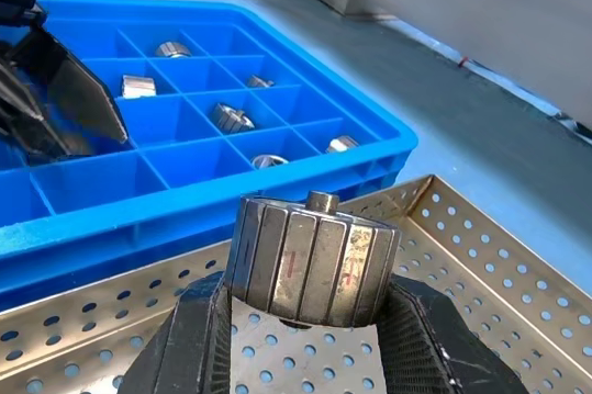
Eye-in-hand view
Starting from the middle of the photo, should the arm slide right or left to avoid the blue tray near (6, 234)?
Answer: Right.
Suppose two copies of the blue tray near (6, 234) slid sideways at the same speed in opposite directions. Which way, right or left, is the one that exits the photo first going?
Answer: Left.
